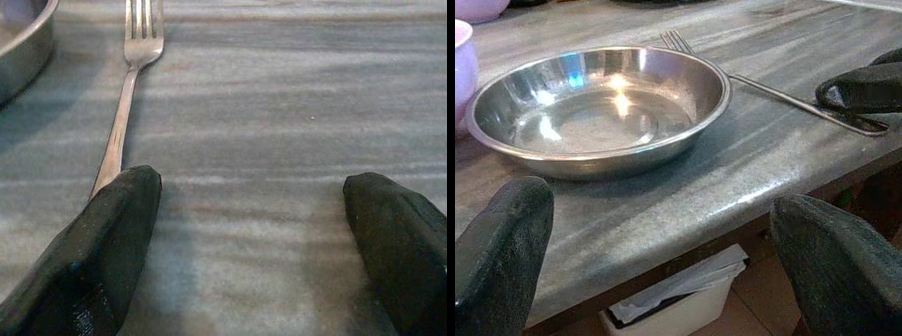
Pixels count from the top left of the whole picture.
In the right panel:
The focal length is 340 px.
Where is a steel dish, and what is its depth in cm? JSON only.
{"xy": [600, 105], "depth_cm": 24.1}
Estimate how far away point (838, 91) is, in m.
0.221
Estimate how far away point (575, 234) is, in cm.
15.4
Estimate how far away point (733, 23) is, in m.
0.406
